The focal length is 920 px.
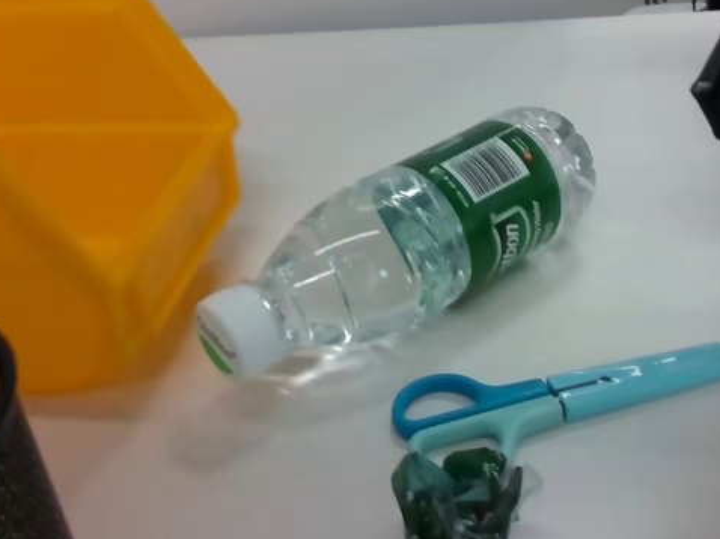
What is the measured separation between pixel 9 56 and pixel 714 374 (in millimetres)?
321

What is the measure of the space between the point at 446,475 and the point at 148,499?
10.4cm

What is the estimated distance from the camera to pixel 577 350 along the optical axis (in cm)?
34.4

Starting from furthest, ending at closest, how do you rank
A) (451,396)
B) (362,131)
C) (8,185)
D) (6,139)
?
(362,131)
(6,139)
(451,396)
(8,185)

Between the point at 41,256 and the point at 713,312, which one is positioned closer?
the point at 41,256

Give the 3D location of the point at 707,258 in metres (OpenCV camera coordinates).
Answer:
(0.147, -0.005, 0.387)

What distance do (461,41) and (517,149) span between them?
30.6 centimetres

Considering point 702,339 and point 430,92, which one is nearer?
point 702,339

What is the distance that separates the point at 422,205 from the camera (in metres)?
0.338

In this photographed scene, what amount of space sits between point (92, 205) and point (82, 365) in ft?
0.422

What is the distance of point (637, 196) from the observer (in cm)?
43.6

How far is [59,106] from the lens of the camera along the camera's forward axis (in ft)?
1.382

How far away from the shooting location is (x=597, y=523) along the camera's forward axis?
27.4 cm

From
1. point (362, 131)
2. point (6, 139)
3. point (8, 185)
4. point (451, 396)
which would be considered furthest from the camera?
point (362, 131)

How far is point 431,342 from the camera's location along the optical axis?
14.06 inches

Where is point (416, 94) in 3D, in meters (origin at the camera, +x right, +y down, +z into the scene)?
(0.035, -0.110, 0.574)

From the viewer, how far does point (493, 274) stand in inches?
14.32

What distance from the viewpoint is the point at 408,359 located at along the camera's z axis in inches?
13.80

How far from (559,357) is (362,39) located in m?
0.395

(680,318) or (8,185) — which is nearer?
(8,185)

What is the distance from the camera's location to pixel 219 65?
2.164 ft

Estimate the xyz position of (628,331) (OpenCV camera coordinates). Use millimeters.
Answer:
(103, 24, 349)

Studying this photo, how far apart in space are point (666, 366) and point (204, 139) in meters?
0.214
